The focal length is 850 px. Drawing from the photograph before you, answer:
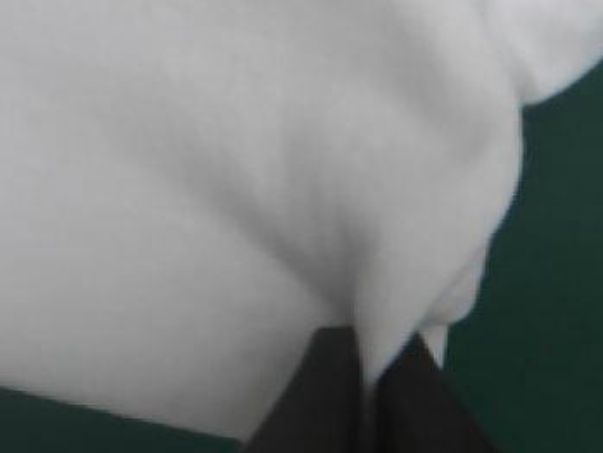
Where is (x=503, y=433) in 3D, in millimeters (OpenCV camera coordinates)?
(42, 43, 180)

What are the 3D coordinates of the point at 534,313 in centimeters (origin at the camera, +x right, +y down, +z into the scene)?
(4.6, 1.7, 16.7)

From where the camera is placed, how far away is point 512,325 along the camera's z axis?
0.555 feet

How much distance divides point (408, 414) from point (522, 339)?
0.270 feet

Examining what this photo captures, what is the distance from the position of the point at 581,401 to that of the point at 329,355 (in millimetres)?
85

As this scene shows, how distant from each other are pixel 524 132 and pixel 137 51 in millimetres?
70

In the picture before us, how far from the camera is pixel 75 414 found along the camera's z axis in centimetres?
19.9

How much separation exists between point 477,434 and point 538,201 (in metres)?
0.08

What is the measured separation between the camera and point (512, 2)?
0.422 feet

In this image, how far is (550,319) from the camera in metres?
0.17

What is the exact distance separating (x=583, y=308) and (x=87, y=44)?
10.4 cm

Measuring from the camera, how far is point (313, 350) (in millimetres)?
111

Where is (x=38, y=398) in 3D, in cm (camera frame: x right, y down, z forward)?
(-5.8, 3.8, 19.9)

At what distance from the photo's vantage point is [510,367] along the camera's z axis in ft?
0.57

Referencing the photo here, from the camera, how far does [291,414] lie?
0.10 m

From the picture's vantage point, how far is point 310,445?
0.09 metres

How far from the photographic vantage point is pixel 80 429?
0.659ft

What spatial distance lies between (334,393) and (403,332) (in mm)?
20
